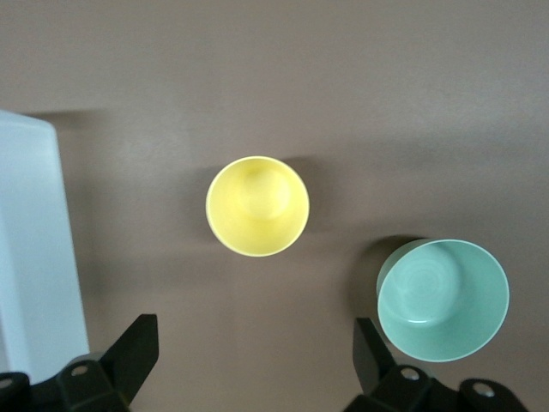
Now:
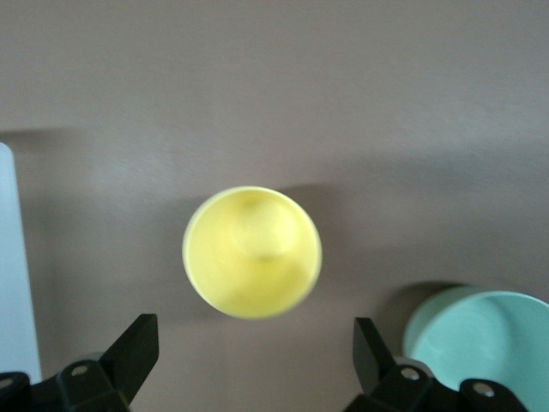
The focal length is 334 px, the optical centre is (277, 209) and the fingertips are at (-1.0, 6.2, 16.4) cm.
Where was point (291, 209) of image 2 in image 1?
[287, 175]
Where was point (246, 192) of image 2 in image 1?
[252, 161]
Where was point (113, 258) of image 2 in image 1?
[142, 220]
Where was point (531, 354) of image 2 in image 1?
[474, 289]
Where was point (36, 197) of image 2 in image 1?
[75, 169]
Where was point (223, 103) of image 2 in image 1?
[231, 88]
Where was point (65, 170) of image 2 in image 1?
[99, 145]
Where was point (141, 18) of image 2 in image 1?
[159, 15]
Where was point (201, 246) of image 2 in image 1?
[217, 204]
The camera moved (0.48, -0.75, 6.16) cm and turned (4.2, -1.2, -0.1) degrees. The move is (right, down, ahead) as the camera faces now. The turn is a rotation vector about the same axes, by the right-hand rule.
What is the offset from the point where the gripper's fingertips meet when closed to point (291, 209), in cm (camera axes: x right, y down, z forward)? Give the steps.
Match in image 1: (287, 175)
Lens distortion: small
Without the rotation = (287, 175) rotated by (-4.2, 1.2, 0.1) degrees = (294, 200)
Disparity in y = 200 - 209 = -9 px, too small to triangulate
Depth ≈ 23.1 cm
Right of the camera = (x - centre x) · depth / focal length = (291 - 277) · 23.1 / 334 = 1.0 cm
Down from the camera = (y - centre y) · depth / focal length = (209 - 209) · 23.1 / 334 = 0.0 cm
From the fingertips = (right, down, depth) - fingertips = (1.0, 0.0, 23.1) - (-1.0, 6.2, 16.4) = (2.0, -6.2, 6.7) cm
Between the fingers? no
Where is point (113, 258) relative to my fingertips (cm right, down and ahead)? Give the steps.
Match in image 1: (142, 220)
Lens distortion: small
Without the rotation = (142, 220) rotated by (-4.2, 1.2, 0.1) degrees = (149, 244)
Disparity in x = 149 - 113 = 36 px
Pixels from centre = 149 - 277 = -128 px
Depth = (focal length · move right - pixels from centre · move ahead) / disparity = (334 · 0.48 - (-128) · 6.16) / 36 = (160.32 - (-788.48)) / 36 = 948.8 / 36 = 26.4 cm
Right of the camera = (x - centre x) · depth / focal length = (113 - 277) · 26.4 / 334 = -13.0 cm
Down from the camera = (y - centre y) · depth / focal length = (258 - 209) · 26.4 / 334 = 3.9 cm
From the fingertips = (right, down, depth) - fingertips = (-13.0, 3.9, 26.4) - (-1.0, 6.2, 16.4) = (-12.0, -2.3, 10.0) cm
Between the fingers? no
